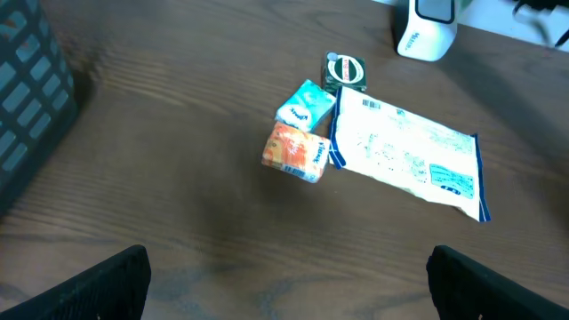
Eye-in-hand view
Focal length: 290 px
Please report the distance between the lens and point [246, 139]. Give it in millimeters.
373

Is point [435, 93] set back farther from the camera than point [446, 168]? (Y/N)
Y

distance from camera to point [117, 182]? Give it in millimeters.
317

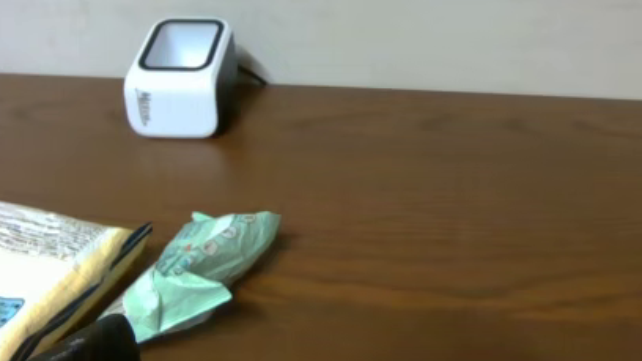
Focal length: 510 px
Please report the distance between the lens and point [422, 120]. Give it in millimeters.
518

Is point [0, 229] set back farther from the camera than point [639, 305]? (Y/N)
Y

distance from camera to point [312, 96]? Give it in millimeters.
579

